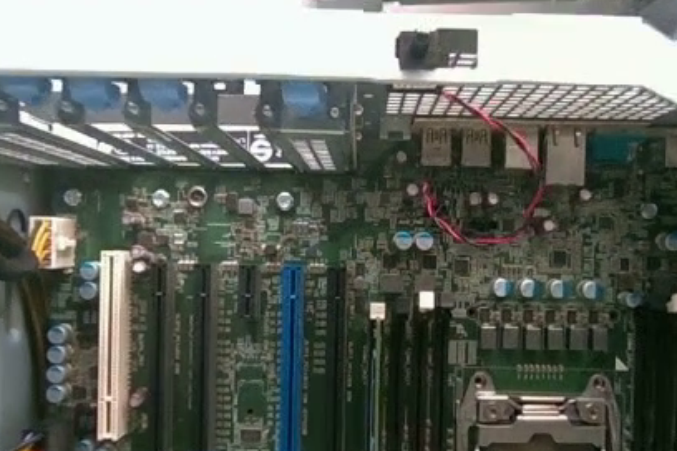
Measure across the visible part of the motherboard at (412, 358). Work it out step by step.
Physical size: about 27.8 cm
Opposite edges: (48, 387), (635, 341)
Apparent size = sqrt((635 - 48)^2 + (387 - 341)^2) = 589 px
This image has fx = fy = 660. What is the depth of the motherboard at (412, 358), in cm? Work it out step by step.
Distance = focal length * physical size / apparent size = 660 * 27.8 / 589 = 31.2 cm
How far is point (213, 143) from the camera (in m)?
0.238
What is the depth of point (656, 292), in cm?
30.2
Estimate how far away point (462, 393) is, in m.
0.310
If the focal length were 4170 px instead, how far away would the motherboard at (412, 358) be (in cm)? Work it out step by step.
Distance = focal length * physical size / apparent size = 4170 * 27.8 / 589 = 196.8 cm
